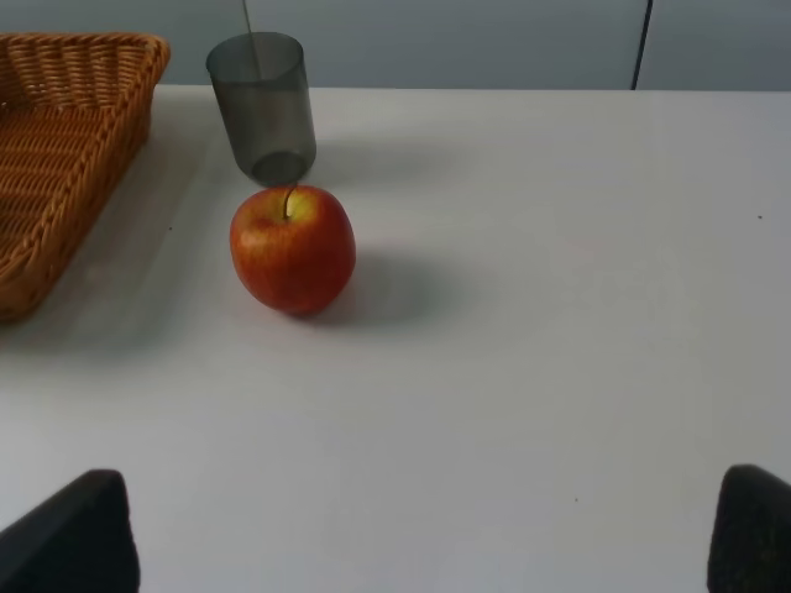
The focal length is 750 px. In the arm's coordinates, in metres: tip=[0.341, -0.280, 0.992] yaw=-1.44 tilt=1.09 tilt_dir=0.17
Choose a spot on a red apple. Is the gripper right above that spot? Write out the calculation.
Red apple: pixel (293, 247)
Where the gripper would land: below the picture
Offset right in the picture ≈ -0.071 m
Offset up in the picture ≈ 0.258 m
Picture right, in the arm's axes = (cos(yaw), sin(yaw)) = (cos(-1.44), sin(-1.44)) = (0.130, -0.991)
Picture up, in the arm's axes = (-sin(yaw), cos(yaw)) = (0.991, 0.130)
Move = offset right * picture right + offset up * picture up = -0.071 * (0.130, -0.991) + 0.258 * (0.991, 0.130) = (0.246, 0.104) m
Goal = tip + move = (0.341, -0.280) + (0.246, 0.104) = (0.587, -0.176) m
Distance to move = sqrt(0.246^2 + 0.104^2) = 0.267 m
Lined up (within 0.02 m)? 0.267 >= 0.02, so no
